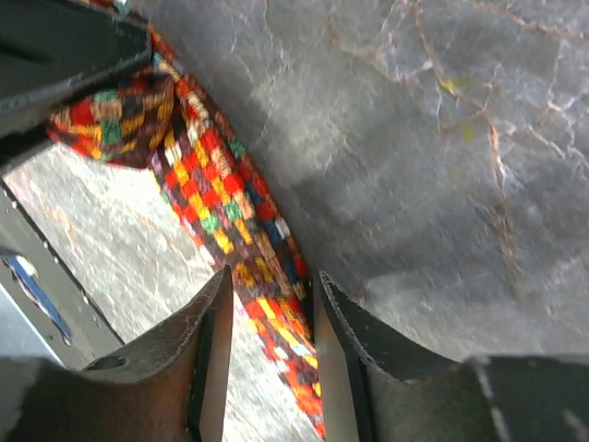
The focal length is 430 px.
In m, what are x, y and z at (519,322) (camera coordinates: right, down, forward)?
(0.064, 0.029, 0.122)

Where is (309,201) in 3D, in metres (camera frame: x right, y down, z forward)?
(0.005, -0.006, 0.142)

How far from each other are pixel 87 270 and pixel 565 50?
0.833 ft

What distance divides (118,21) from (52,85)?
0.03m

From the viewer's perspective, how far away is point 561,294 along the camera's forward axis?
0.11 metres

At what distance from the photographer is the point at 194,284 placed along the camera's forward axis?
0.653 feet

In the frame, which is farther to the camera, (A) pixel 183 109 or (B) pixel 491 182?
(A) pixel 183 109

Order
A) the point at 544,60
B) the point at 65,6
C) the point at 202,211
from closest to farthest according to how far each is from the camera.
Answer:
the point at 544,60 → the point at 65,6 → the point at 202,211

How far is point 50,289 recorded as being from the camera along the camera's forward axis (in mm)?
295

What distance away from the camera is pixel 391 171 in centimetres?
12.2

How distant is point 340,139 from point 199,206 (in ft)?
0.18

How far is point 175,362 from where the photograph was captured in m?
0.07

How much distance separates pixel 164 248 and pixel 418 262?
12.1 cm

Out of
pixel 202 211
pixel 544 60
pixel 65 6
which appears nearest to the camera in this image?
pixel 544 60

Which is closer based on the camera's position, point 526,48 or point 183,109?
point 526,48

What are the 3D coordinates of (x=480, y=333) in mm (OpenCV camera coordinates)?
(56, 34, 131)

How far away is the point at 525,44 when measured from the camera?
92 millimetres

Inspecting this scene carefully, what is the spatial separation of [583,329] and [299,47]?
0.11 metres

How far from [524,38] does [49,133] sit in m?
0.13

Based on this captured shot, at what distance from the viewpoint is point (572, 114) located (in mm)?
94

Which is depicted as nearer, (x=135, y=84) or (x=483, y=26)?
(x=483, y=26)

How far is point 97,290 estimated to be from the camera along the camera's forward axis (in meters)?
0.26

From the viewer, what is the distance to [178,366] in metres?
0.07
